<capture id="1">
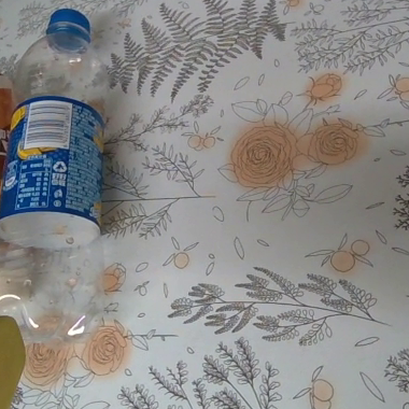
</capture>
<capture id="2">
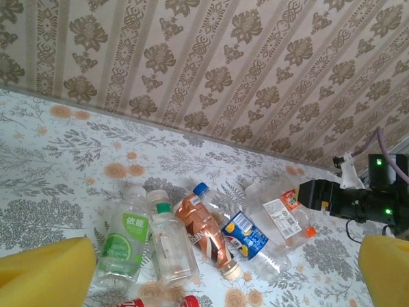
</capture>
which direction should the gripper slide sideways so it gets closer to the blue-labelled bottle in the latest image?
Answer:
right
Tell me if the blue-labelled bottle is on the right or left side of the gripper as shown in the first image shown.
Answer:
left
